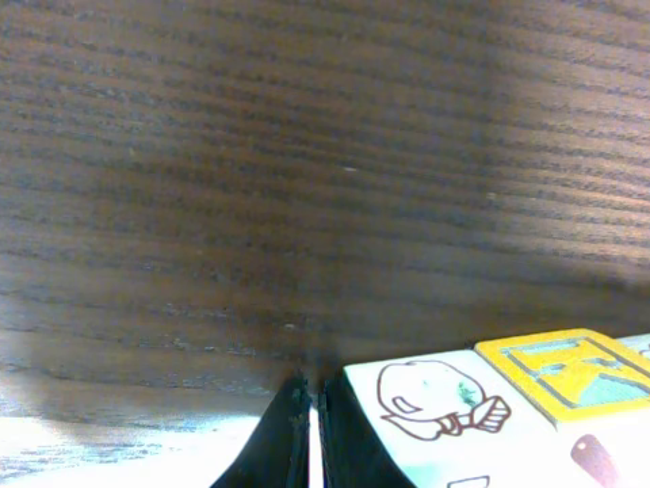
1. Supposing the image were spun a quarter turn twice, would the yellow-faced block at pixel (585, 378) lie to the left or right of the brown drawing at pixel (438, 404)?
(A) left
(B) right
A
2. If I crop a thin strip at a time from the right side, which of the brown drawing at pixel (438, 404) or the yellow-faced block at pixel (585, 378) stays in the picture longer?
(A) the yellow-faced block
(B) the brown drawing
B
